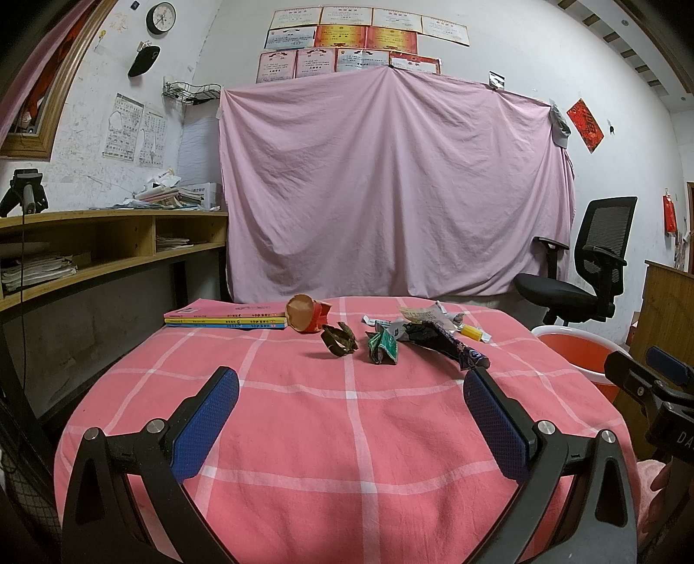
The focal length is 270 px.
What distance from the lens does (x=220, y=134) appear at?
0.96 metres

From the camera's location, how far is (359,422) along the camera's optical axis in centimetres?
18.9

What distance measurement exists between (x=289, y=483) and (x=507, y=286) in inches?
53.66

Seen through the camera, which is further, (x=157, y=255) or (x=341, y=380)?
(x=157, y=255)

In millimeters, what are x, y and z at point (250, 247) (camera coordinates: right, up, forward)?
(-435, 202, 1115)

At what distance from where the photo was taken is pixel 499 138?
1.02 metres

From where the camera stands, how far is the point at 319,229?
1126 mm

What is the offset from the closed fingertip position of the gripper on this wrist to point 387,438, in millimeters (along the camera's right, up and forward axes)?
(29, -71, 41)

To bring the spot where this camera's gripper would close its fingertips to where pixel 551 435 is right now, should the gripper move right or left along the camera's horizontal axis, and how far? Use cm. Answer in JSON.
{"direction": "right", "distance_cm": 6.2}

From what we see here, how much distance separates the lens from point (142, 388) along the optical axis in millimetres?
185

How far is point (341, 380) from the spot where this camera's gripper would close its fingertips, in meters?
0.12

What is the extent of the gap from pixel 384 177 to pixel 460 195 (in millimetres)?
365

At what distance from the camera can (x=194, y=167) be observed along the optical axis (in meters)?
1.05

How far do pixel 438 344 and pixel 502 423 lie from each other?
0.21 meters

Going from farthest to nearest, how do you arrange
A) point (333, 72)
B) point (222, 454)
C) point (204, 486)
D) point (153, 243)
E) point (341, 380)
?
1. point (333, 72)
2. point (153, 243)
3. point (341, 380)
4. point (222, 454)
5. point (204, 486)

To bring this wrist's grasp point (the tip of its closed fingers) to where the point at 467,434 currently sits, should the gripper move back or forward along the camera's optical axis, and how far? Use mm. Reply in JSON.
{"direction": "forward", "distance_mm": 35}

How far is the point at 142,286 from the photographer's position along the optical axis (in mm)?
924

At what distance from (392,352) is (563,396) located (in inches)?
7.80

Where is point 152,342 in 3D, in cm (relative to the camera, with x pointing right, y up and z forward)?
(-25.9, -6.6, 27.9)

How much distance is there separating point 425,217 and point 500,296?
578 mm

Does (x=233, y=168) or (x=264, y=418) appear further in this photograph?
(x=233, y=168)

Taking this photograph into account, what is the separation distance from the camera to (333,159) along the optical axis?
1062mm

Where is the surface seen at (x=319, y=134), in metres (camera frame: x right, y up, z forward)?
(-0.127, 0.708, 1.030)

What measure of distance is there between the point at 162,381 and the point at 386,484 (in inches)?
8.62

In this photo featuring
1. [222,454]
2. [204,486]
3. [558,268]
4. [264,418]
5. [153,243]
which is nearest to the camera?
[204,486]

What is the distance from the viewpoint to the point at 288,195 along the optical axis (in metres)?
1.09
